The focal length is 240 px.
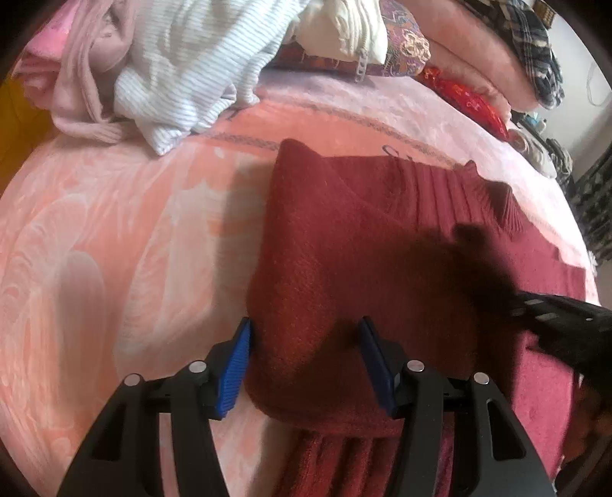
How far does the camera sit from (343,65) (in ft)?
0.805

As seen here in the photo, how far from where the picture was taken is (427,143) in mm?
269

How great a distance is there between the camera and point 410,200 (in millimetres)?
186

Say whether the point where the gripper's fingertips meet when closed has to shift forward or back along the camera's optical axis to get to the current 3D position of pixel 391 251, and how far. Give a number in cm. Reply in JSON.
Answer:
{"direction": "forward", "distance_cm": 2.3}

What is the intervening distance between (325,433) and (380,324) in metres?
0.074

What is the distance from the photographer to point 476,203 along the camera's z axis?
0.687 ft

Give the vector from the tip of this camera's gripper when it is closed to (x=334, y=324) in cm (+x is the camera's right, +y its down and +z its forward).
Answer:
(1.6, -0.1, -1.1)

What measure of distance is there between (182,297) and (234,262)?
0.146 ft

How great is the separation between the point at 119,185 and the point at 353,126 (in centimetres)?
27.3

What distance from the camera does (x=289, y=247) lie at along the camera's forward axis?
0.414 feet

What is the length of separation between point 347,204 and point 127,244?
176 mm

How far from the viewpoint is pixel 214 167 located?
0.197 metres

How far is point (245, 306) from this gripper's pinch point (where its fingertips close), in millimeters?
42

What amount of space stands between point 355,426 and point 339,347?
0.047 metres

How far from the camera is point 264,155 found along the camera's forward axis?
20.9cm

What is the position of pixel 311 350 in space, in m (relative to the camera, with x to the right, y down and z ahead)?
(0.004, 0.045, 0.111)

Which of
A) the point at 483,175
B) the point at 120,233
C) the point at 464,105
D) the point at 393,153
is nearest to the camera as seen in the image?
the point at 120,233

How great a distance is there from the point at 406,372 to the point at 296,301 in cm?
6.4

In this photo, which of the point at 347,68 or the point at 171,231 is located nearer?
the point at 171,231

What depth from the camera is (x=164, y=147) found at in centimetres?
19.0

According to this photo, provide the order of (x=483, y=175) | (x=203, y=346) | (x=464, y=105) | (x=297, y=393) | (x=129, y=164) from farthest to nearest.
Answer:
(x=464, y=105)
(x=483, y=175)
(x=129, y=164)
(x=203, y=346)
(x=297, y=393)

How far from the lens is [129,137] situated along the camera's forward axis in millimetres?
201

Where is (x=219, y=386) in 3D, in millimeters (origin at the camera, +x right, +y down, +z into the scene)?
(-29, 43, 67)

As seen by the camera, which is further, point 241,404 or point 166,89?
point 166,89

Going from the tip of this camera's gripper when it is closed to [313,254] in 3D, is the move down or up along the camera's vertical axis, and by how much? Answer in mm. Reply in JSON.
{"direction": "up", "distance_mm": 38}

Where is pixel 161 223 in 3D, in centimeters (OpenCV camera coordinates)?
(-11.7, -2.9, 16.4)

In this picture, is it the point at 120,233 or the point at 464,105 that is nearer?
the point at 120,233
